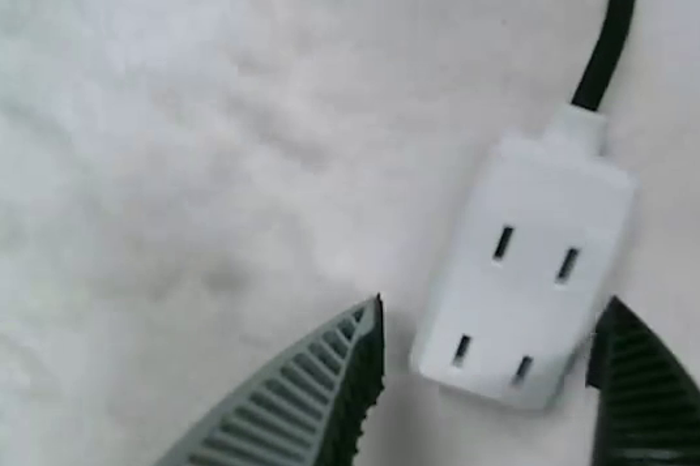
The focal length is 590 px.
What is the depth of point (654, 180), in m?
0.121
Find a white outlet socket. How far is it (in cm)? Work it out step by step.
Position in the image: (521, 287)
Opposite edges: (479, 396), (589, 112)
Size in the image = sqrt((589 - 479)^2 + (396 - 112)^2) = 305 px
True size ≈ 6.6 cm
Distance from the camera = focal length * true size / size in the image = 590 * 6.6 / 305 = 12.8 cm
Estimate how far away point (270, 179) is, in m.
0.134
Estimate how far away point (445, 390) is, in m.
0.141
